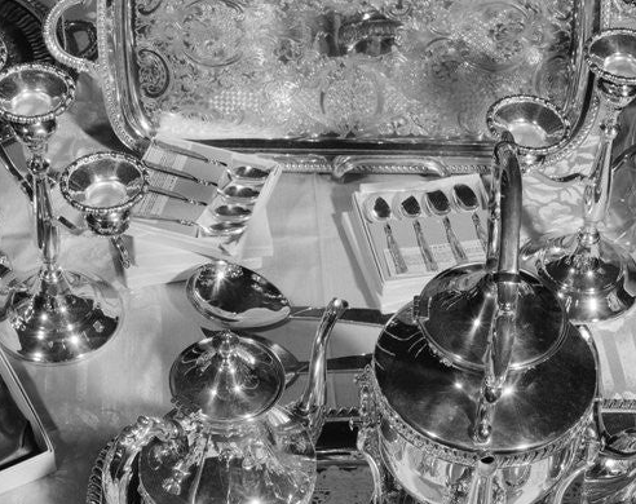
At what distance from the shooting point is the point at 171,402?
51.3 inches

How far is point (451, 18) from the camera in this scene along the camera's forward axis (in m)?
1.45

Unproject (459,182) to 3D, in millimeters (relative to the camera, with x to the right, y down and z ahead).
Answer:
(147, -71, 1449)

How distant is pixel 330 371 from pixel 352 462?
0.10 meters

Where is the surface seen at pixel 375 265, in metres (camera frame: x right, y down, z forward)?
(0.06, 0.01, 1.38)

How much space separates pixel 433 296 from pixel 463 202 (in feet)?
1.60

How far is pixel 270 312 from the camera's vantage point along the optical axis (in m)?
1.33

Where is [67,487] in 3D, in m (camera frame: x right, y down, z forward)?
(-0.22, 0.21, 1.22)

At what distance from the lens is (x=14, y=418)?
1237 millimetres

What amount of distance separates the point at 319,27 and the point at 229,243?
0.25m

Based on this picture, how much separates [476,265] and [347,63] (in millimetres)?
530

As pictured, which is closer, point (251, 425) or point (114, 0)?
point (251, 425)

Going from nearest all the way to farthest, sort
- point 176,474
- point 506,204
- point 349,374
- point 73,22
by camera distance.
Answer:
point 506,204 < point 176,474 < point 349,374 < point 73,22

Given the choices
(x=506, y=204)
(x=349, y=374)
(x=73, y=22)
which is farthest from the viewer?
(x=73, y=22)

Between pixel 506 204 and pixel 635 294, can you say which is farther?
pixel 635 294

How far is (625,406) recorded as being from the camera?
49.3 inches

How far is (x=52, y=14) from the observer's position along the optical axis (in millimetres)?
1417

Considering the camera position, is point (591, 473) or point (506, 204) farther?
point (591, 473)

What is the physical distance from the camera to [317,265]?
56.1 inches

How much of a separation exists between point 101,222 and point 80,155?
27cm

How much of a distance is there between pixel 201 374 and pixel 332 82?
0.53 m

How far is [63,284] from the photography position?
1.38 meters

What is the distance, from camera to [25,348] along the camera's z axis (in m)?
1.34
